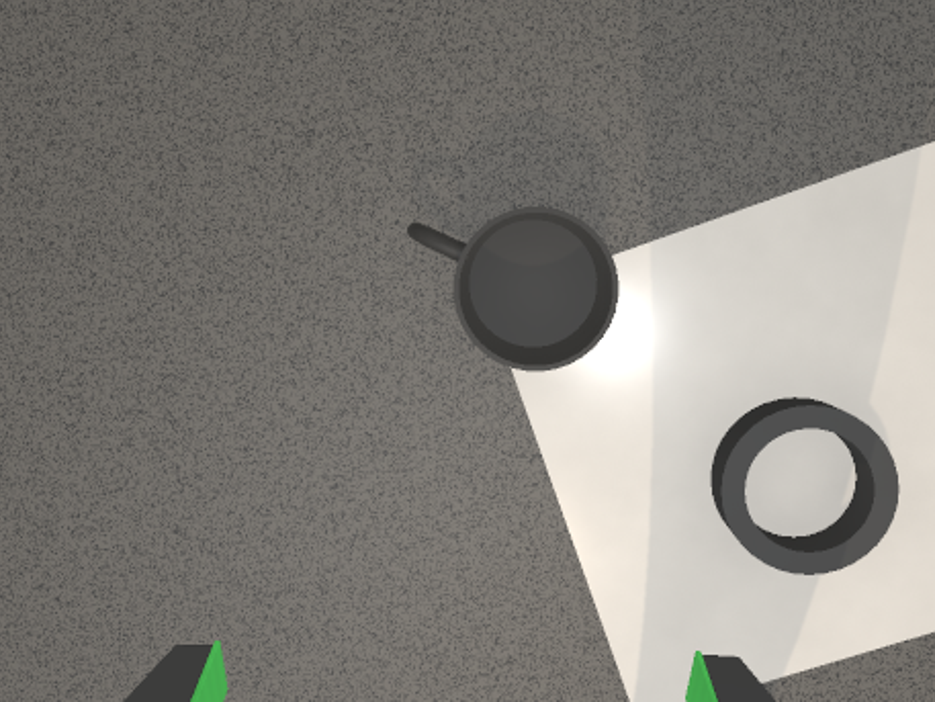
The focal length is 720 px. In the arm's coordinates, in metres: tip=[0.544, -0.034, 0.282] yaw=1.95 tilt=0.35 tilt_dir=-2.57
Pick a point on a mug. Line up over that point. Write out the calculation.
Mug: pixel (530, 285)
Where the gripper would land: (504, 354)
Gap right in the picture ≈ 0.015 m
Gap up in the picture ≈ 0.046 m
Picture right, in the arm's axes = (cos(yaw), sin(yaw)) = (cos(1.95), sin(1.95)) = (-0.370, 0.929)
Picture up, in the arm's axes = (-sin(yaw), cos(yaw)) = (-0.929, -0.370)
Move = gap right · picture right + gap up · picture up = 0.015 · (-0.370, 0.929) + 0.046 · (-0.929, -0.370) = (-0.048, -0.003) m
Goal = tip + move = (0.544, -0.034) + (-0.048, -0.003) = (0.496, -0.037) m
Distance to move = √((-0.048)² + (-0.003)²) = 0.048 m
Lined up to begin with (within 0.02 m)? 0.048 ≥ 0.02, so no
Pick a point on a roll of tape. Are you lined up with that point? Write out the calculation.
Roll of tape: pixel (854, 520)
Where the gripper would land: (504, 354)
Gap right in the picture ≈ 0.217 m
Gap up in the picture ≈ -0.094 m
Picture right, in the arm's axes = (cos(yaw), sin(yaw)) = (cos(1.95), sin(1.95)) = (-0.370, 0.929)
Picture up, in the arm's axes = (-sin(yaw), cos(yaw)) = (-0.929, -0.370)
Move = gap right · picture right + gap up · picture up = 0.217 · (-0.370, 0.929) + (-0.094) · (-0.929, -0.370) = (0.007, 0.236) m
Goal = tip + move = (0.544, -0.034) + (0.007, 0.236) = (0.551, 0.202) m
Distance to move = √(0.007² + 0.236²) = 0.236 m
Lined up (within 0.02 m)? 0.236 ≥ 0.02, so no
